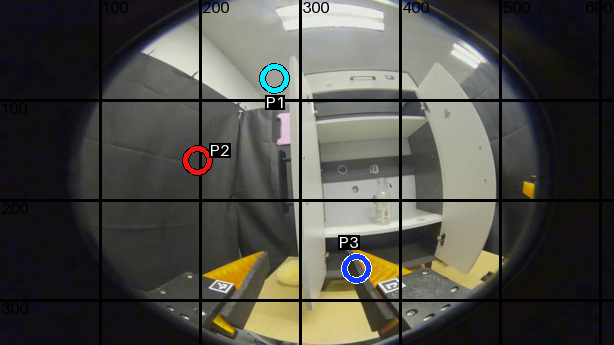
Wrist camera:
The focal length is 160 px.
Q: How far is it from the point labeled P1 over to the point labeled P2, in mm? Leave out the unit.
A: 2354
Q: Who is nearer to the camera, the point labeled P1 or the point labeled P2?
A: point labeled P2
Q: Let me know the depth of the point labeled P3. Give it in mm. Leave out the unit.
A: 108
